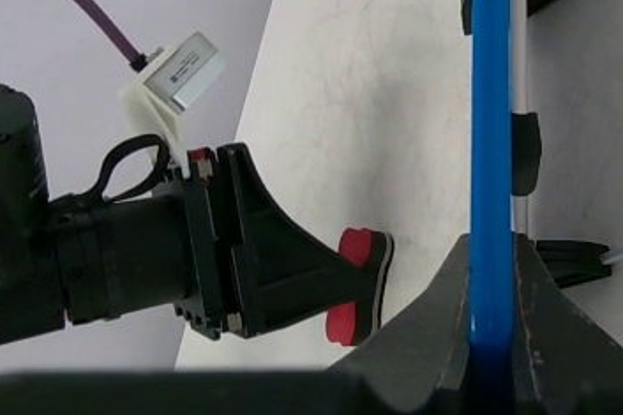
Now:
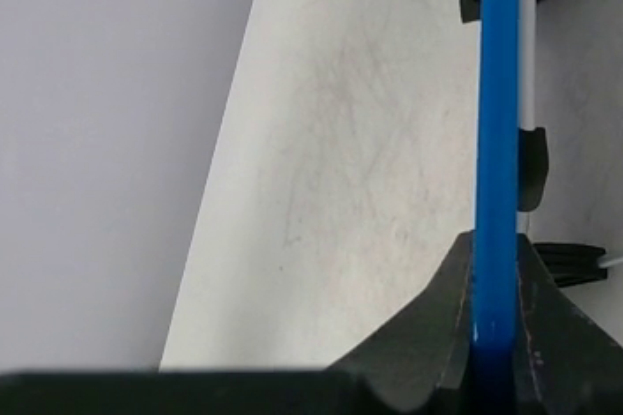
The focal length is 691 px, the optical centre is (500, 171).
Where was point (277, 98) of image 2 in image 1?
[288, 115]
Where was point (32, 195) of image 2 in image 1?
hidden
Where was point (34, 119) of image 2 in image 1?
[52, 138]
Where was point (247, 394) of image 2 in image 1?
on the gripper
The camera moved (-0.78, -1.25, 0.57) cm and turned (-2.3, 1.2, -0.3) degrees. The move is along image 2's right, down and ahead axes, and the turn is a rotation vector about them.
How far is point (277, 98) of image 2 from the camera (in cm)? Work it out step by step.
Same point in image 1: (288, 115)
Lens distortion: small
With the camera's turn undone = (288, 115) rotated by (2.3, -1.2, 0.3) degrees = (272, 85)
Parallax in y = 85 − 98 = -13 px
Pixels from centre = 85 − 171 = -86 px
Depth = (focal length × move down − pixels from centre × move ahead) ÷ parallax = (691 × (-1.25) − (-86) × 0.57) ÷ (-13) = (-863.75 − (-49.02)) ÷ (-13) = -814.73 ÷ (-13) = 62.7 cm
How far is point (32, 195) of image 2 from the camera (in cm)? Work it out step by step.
Same point in image 1: hidden, so can't triangulate
Estimated depth ≈ 69.1 cm
